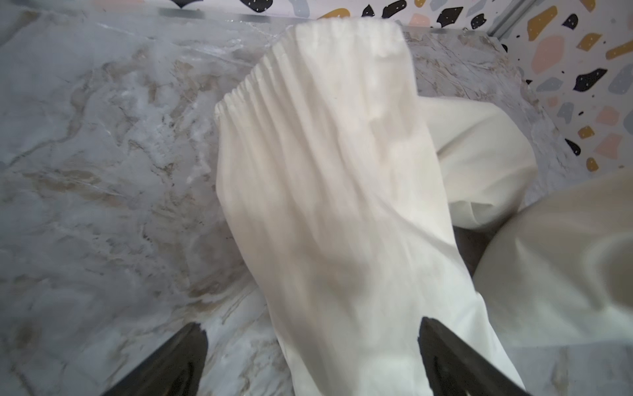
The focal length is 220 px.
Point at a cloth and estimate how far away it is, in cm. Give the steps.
Pixel: (555, 271)
Opposite edges: (553, 193), (553, 345)
Size in the image = 345 - 193 = 152 px
Actual size ≈ 12.0 cm
Depth = focal length * actual size / size in the image = 220 * 12.0 / 152 = 17.4 cm
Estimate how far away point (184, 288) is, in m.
0.18
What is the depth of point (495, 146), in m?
0.18
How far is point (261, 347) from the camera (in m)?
0.18
